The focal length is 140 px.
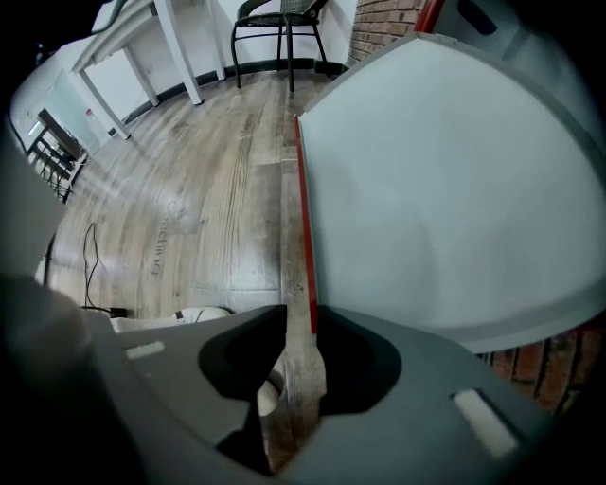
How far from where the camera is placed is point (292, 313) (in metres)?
0.243

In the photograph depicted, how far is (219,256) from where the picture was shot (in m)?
0.275

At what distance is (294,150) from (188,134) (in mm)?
490

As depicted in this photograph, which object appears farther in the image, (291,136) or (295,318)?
(291,136)

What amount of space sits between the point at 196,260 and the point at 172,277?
0.261ft

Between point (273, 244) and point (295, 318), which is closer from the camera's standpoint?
point (295, 318)

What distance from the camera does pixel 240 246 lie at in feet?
0.928

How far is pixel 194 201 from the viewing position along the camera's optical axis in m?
0.318

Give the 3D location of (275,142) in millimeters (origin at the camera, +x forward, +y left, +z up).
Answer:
(388, 87, 292)

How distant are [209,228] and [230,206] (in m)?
0.072

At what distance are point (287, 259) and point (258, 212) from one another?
0.124m

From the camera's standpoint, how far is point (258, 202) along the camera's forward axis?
317mm

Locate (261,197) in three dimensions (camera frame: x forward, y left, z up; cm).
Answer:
(32.1, 9.8, 9.4)

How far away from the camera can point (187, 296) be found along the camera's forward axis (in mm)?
245

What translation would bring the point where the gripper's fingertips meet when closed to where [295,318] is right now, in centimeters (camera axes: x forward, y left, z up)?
(13.3, 0.7, -9.6)

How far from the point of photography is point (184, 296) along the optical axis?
24.4 cm

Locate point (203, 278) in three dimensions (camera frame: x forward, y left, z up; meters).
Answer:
(0.259, 0.212, -0.086)

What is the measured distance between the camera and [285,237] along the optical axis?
0.291 m

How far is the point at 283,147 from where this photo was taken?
38.1 centimetres

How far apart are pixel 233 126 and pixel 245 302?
1.937 ft

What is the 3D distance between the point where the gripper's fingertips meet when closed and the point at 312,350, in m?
0.191

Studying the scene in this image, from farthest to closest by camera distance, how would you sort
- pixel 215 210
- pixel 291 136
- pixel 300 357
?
1. pixel 291 136
2. pixel 215 210
3. pixel 300 357

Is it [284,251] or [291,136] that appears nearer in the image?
[284,251]

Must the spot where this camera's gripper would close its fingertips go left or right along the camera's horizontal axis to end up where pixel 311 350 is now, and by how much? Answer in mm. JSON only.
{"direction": "right", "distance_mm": 22}

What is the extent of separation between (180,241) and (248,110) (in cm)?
58.7

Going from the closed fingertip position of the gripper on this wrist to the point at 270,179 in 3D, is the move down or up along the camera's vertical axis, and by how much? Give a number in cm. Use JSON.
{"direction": "up", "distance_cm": 19.8}

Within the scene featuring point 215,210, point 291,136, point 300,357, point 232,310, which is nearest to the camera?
point 300,357
